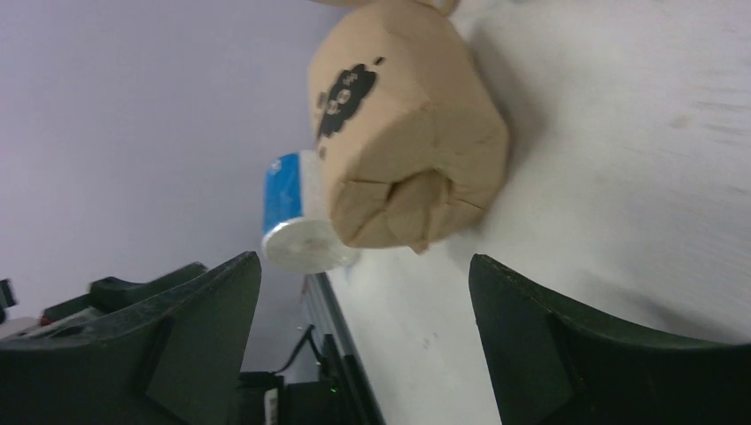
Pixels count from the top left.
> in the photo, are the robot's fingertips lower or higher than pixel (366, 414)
higher
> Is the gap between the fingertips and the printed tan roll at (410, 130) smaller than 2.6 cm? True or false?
false
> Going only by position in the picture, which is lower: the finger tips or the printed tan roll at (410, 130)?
the finger tips
